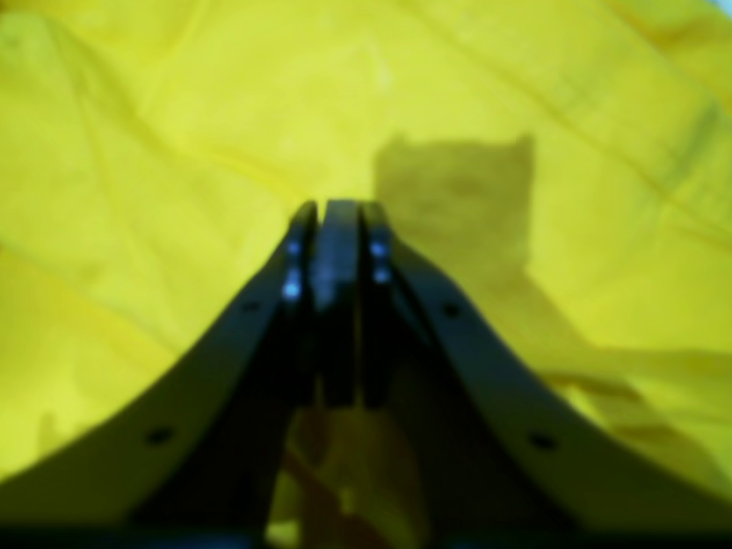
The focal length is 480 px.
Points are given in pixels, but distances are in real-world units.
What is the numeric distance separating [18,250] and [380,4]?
0.115m

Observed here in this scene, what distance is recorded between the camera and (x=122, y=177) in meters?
0.124

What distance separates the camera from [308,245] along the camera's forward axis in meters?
0.098

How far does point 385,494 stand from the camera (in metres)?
0.137

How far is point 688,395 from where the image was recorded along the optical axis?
149mm

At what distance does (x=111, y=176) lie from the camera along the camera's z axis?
12.3 centimetres

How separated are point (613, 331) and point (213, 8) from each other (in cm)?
14.4

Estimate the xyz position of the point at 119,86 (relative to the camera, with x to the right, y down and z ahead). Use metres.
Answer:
(-0.065, -0.050, 0.123)

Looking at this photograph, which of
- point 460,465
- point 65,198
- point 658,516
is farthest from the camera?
point 65,198

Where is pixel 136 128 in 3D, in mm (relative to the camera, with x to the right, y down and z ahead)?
(-61, -39, 124)

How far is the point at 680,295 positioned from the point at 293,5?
0.137 meters

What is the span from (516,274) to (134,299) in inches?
4.14

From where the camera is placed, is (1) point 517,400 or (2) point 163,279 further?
(2) point 163,279

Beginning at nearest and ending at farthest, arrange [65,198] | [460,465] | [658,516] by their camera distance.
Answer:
[658,516]
[460,465]
[65,198]

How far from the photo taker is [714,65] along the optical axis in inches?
5.56

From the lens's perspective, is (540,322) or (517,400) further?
(540,322)

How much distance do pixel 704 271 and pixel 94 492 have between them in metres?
0.162

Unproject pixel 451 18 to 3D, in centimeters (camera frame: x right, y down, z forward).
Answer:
(2.3, -6.9, 13.0)

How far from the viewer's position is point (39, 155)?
0.120 m

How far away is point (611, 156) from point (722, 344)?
0.067 meters

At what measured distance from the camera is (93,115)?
121 mm

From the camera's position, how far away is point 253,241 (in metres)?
0.130
